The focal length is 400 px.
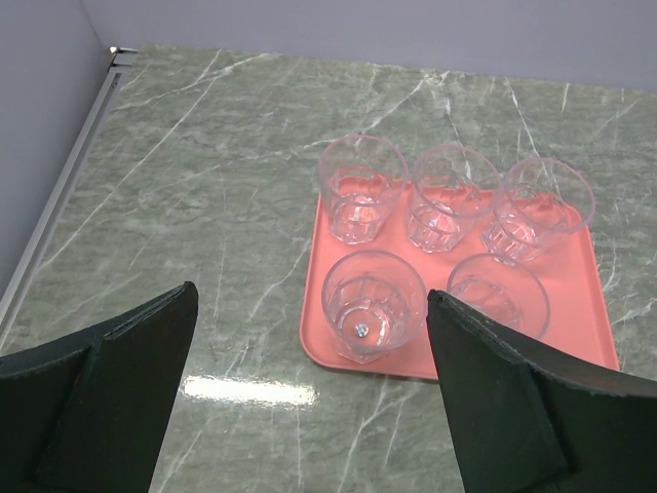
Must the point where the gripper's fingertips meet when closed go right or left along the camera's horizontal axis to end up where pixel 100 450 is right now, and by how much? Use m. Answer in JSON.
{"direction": "left", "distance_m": 0.044}

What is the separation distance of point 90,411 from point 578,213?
527 millimetres

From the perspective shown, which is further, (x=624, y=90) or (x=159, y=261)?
(x=624, y=90)

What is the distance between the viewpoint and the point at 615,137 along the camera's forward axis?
53.7cm

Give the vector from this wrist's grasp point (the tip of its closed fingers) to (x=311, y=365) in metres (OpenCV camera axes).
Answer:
(-0.009, 0.092, 0.230)

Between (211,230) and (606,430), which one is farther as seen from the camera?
(211,230)

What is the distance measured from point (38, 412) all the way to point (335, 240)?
1.239ft

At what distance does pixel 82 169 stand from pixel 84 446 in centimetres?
47.9

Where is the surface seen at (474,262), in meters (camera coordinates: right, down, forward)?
(0.136, 0.012, 0.368)

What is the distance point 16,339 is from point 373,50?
55.2cm

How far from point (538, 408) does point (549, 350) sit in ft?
0.076

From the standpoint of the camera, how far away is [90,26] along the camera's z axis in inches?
21.89

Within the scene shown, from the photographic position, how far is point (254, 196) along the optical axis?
464 mm

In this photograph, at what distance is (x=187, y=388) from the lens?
14.36 inches

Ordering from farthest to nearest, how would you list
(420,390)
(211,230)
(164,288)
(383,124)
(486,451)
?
(383,124) > (211,230) > (164,288) > (420,390) > (486,451)

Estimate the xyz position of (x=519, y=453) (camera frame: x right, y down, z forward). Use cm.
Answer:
(3.8, 4.0, 7.8)

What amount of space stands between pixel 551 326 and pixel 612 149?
28.4cm

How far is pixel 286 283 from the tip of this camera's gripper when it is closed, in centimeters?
27.0

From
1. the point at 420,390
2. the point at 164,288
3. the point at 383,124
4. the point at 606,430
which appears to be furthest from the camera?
the point at 383,124

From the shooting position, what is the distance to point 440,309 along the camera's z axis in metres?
0.133

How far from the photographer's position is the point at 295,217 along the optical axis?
45.4 centimetres

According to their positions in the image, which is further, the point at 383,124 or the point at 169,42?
the point at 169,42

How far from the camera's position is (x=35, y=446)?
6.9 centimetres

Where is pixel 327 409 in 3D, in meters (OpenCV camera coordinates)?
(0.001, 0.145, 0.362)

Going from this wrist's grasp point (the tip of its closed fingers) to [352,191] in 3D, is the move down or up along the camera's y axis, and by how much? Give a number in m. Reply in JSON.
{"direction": "up", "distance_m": 0.085}

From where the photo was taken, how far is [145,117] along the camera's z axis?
0.514m

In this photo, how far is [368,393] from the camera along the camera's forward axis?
37.0cm
